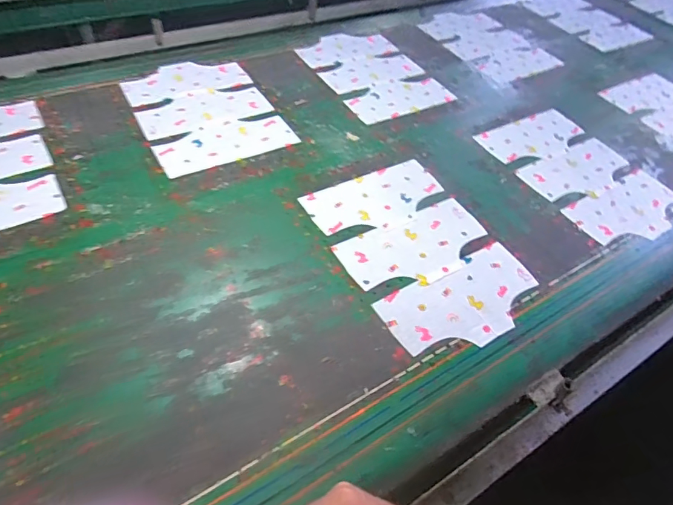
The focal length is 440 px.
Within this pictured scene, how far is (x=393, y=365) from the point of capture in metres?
0.69

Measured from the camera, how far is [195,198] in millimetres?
884

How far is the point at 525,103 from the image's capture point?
4.243ft

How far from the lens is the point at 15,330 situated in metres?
0.67

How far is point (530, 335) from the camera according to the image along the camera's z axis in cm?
75.6

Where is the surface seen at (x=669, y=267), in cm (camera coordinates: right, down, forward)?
(68.8, 3.1, 90.7)

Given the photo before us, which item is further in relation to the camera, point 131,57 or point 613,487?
point 613,487

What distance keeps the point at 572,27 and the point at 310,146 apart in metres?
1.31

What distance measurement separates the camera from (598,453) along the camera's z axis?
5.789 feet

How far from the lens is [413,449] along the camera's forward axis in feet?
2.04

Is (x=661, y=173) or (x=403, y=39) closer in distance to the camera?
(x=661, y=173)

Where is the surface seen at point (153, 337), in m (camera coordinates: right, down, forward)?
(-0.286, 0.133, 0.687)

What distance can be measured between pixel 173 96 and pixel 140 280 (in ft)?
1.89

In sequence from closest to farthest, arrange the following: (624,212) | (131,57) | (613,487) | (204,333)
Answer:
1. (204,333)
2. (624,212)
3. (131,57)
4. (613,487)

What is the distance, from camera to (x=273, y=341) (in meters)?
0.70

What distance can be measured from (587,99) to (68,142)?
55.09 inches

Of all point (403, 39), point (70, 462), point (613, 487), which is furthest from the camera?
point (613, 487)

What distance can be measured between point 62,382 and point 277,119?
2.397 feet

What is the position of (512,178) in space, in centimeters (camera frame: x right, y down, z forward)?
(41.6, -17.4, 103.6)

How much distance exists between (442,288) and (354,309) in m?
0.17

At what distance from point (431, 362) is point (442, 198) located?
1.330ft

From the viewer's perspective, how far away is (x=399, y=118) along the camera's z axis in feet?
3.75

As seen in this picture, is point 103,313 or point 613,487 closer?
point 103,313
